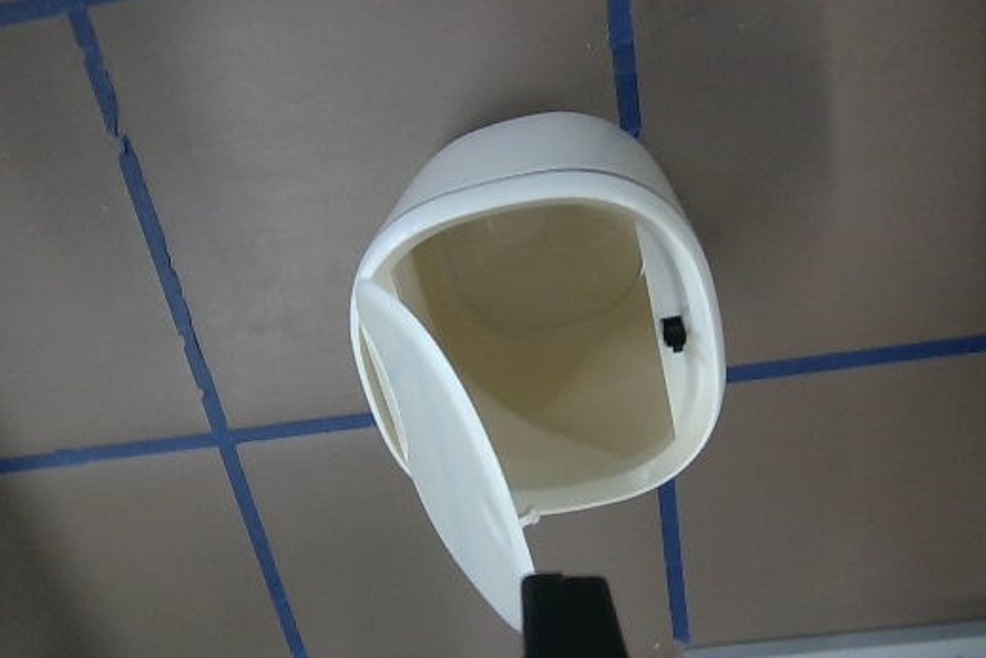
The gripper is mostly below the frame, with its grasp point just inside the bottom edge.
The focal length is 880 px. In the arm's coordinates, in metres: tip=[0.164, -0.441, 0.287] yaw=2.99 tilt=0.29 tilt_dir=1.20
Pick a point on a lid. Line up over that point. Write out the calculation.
Lid: pixel (454, 469)
Going straight down, the gripper lands at: (560, 219)
Offset right in the image ≈ -0.030 m
Offset up in the image ≈ -0.017 m
Image right, in the arm's axes = (cos(yaw), sin(yaw)) = (cos(2.99), sin(2.99)) = (-0.989, 0.151)
Image up, in the arm's axes = (-sin(yaw), cos(yaw)) = (-0.151, -0.989)
Move = offset right × image right + offset up × image up = -0.030 × (-0.989, 0.151) + (-0.017) × (-0.151, -0.989) = (0.032, 0.012) m
Target = tip + move = (0.164, -0.441) + (0.032, 0.012) = (0.196, -0.429) m
Distance to move = √(0.032² + 0.012²) = 0.034 m
Lined up before moving (within 0.02 m)? 0.034 ≥ 0.02, so no
